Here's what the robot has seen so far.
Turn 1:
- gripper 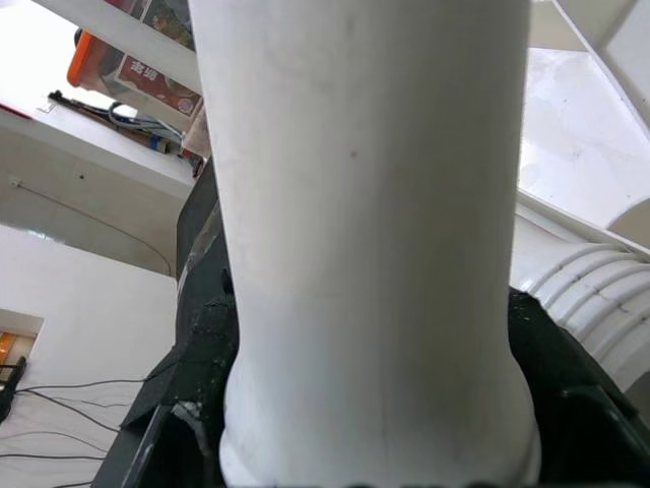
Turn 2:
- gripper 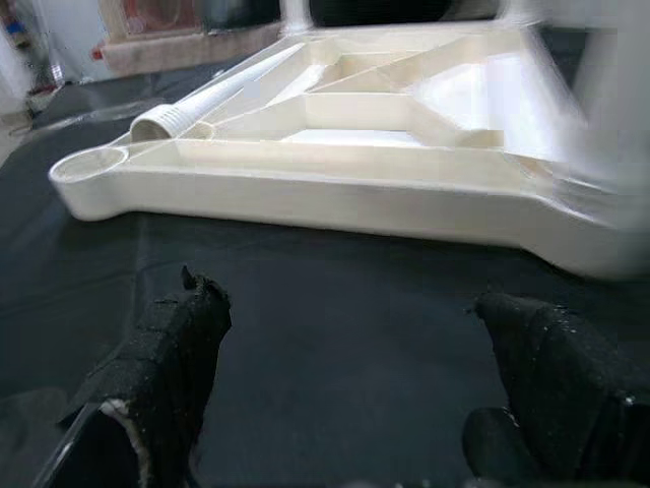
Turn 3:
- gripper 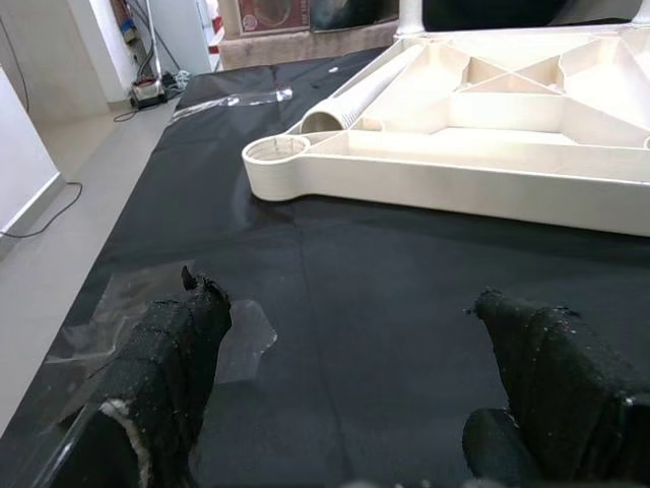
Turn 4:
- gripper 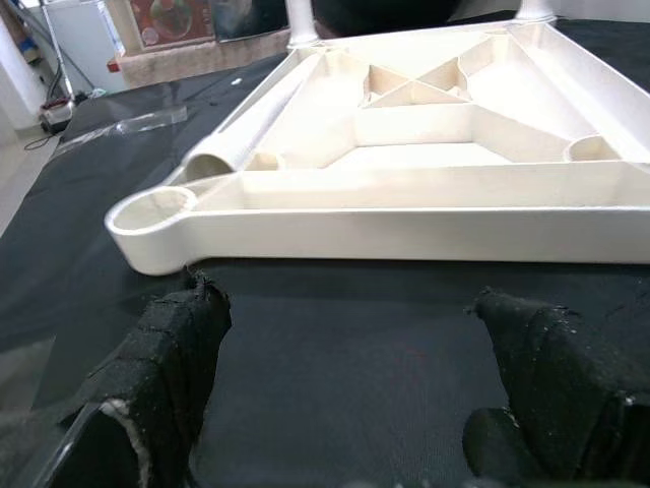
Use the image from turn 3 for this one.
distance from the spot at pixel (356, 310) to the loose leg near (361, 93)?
26.5 centimeters
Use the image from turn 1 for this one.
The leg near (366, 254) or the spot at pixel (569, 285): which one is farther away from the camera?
The spot at pixel (569, 285)
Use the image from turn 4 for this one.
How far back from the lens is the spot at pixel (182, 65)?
98.8 centimeters
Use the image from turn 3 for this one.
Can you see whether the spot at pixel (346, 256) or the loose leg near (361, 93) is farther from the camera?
The loose leg near (361, 93)
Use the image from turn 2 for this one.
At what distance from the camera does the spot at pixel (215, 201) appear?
25.2 centimeters
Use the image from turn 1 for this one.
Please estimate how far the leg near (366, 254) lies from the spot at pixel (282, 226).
1.1 centimeters
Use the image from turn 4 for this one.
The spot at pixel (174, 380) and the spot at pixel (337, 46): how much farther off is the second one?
44.9 centimeters
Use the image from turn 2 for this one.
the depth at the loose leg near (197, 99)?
33.9 centimeters
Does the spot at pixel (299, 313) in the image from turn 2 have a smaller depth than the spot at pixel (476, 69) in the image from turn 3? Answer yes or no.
Yes
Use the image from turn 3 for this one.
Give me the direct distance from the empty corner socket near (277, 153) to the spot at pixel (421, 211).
13.5 centimeters
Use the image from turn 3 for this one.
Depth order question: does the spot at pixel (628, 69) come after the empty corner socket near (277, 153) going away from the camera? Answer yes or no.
Yes
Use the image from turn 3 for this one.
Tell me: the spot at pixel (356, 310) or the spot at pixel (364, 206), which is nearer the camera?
The spot at pixel (356, 310)
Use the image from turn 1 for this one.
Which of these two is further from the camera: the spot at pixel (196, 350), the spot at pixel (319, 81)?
The spot at pixel (196, 350)
